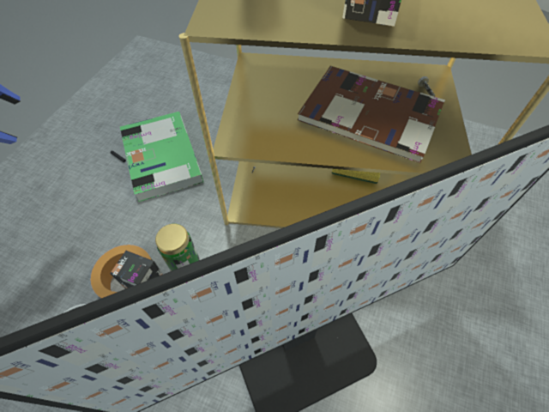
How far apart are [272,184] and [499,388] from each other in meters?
0.56

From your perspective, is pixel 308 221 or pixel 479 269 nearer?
pixel 308 221

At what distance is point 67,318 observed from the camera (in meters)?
0.22

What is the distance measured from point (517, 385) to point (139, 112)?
39.61 inches

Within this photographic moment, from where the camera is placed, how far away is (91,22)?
2.34m

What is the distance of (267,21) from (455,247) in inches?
14.88

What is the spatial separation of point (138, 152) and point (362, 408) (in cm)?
69.5

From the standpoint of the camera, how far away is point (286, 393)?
58.7cm

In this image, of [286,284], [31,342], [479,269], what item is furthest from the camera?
[479,269]

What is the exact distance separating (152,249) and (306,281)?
490mm

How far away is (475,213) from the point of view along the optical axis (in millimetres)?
397

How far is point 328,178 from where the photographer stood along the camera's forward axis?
32.59 inches

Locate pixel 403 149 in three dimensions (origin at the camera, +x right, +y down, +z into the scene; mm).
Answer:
(206, -90, 578)

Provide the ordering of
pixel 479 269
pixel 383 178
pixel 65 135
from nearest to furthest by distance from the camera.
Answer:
pixel 479 269 → pixel 383 178 → pixel 65 135

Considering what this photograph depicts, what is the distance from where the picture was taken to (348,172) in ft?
2.67

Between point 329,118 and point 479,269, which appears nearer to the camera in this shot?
point 329,118

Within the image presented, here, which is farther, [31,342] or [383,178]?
[383,178]

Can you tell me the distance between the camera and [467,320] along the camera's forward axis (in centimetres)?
65.9

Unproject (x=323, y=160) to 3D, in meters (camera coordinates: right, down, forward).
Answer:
(0.080, -0.073, 0.586)

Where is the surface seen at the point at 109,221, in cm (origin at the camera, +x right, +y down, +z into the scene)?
(-35.5, 3.2, 77.9)

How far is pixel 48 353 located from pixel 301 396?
0.45 metres

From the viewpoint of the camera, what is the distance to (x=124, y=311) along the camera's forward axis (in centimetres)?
23.5

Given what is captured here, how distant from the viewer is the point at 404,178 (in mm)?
828
